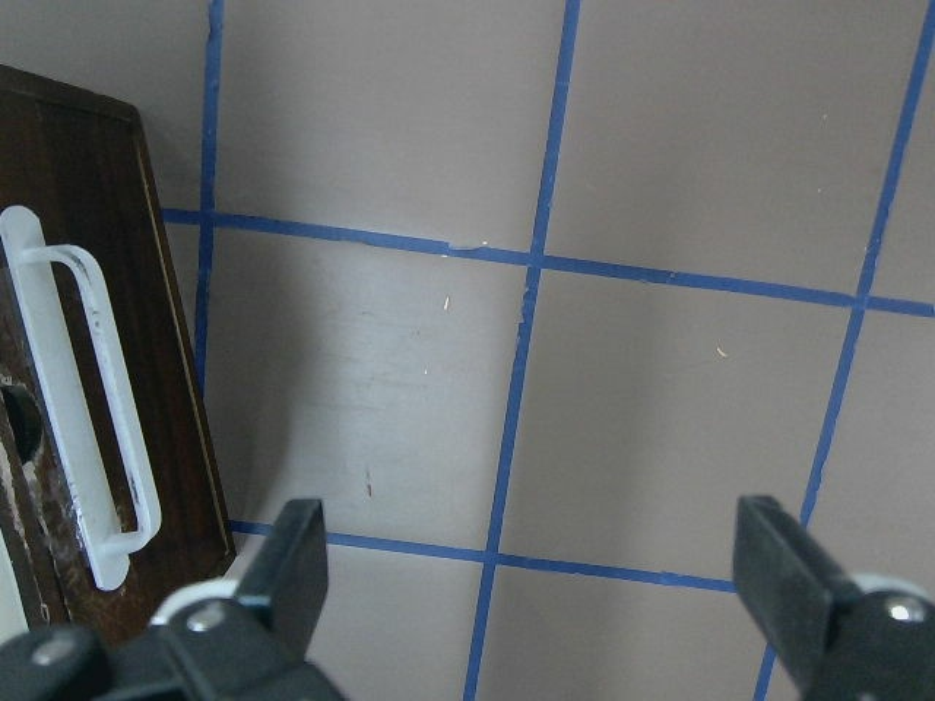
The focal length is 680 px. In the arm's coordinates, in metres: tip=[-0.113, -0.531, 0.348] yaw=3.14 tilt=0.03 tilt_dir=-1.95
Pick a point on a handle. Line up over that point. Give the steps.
Handle: at (82, 469)
Spot straight below the gripper: (500, 317)
Error right in the picture ≈ -0.220 m
Error up in the picture ≈ -0.054 m
Picture right, in the arm's axes = (cos(yaw), sin(yaw)) = (cos(3.14), sin(3.14)) = (-1.000, 0.002)
Picture up, in the arm's axes = (-sin(yaw), cos(yaw)) = (-0.002, -1.000)
Move = error right × picture right + error up × picture up = -0.220 × (-1.000, 0.002) + (-0.054) × (-0.002, -1.000) = (0.220, 0.054) m
New position = tip + move = (-0.113, -0.531) + (0.220, 0.054) = (0.107, -0.477) m
Distance to move = √(0.220² + 0.054²) = 0.227 m
Already lined up (within 0.02 m)? 0.227 ≥ 0.02, so no
